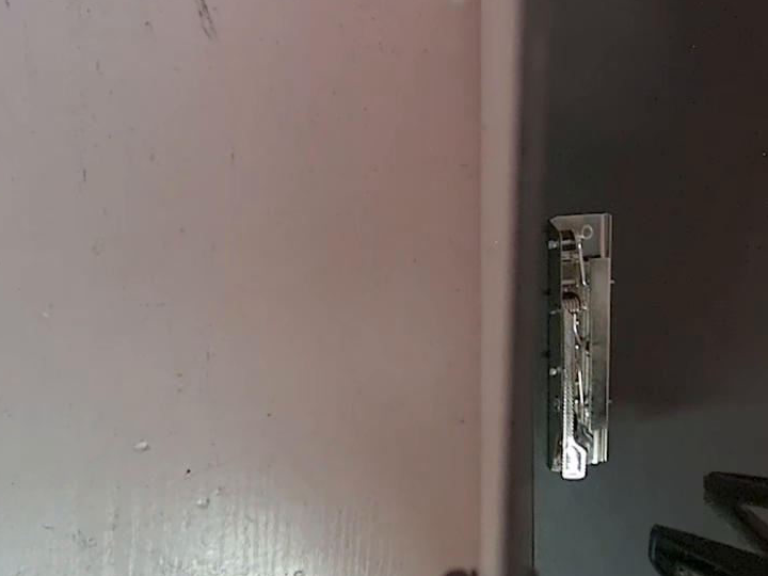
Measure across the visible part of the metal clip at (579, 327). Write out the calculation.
Physical size ≈ 10.3 cm
Edge pixels: (578, 478), (580, 215)
Size in the image = √((580 - 578)² + (478 - 215)²) = 263 px
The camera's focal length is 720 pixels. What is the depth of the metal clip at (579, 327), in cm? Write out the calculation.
Distance from the camera = focal length × physical size / size in the image = 720 × 10.3 / 263 = 28.2 cm
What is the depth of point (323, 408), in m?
0.260
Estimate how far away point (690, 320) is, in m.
0.314
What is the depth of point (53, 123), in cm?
21.8
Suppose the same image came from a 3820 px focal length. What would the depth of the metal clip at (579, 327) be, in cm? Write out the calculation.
Distance from the camera = focal length × physical size / size in the image = 3820 × 10.3 / 263 = 149.6 cm
